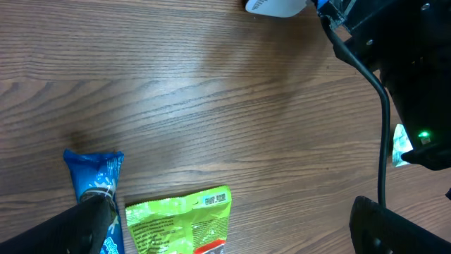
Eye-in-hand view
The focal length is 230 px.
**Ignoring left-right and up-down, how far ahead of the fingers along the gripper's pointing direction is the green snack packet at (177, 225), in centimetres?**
About 14 cm.

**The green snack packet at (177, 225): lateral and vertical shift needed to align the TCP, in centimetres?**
Move 6 cm left and 18 cm down to align with the green snack packet at (177, 225).

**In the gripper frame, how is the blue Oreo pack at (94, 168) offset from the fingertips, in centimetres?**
The fingertips will meet the blue Oreo pack at (94, 168) after a gripper-frame move of 14 cm left, 8 cm down and 13 cm forward.

